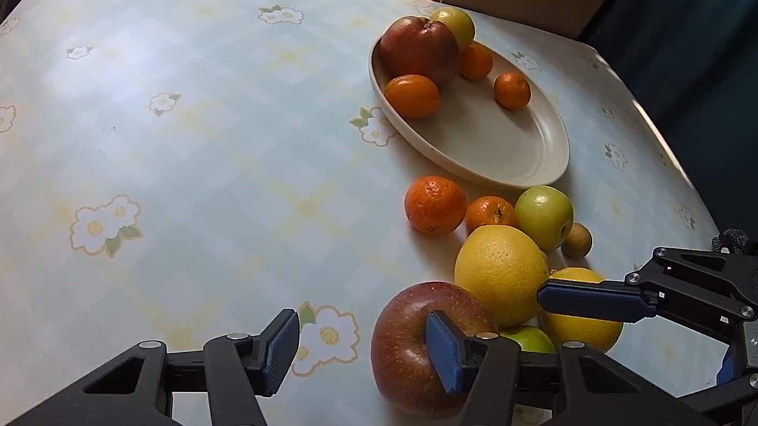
Question: If this image had been mistakenly mirrored left-to-right, on which side of the apple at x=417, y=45 would the green fruit at x=544, y=211 appear, left or right?
Answer: left

Question: Once the picture is rotated 180 degrees, which would have the smaller top-origin y pixel value, the green fruit at x=544, y=211 or the apple?
Answer: the green fruit

Question: Does a push to the right in the image carry the green fruit at x=544, y=211 away from or toward the apple?
Answer: away from

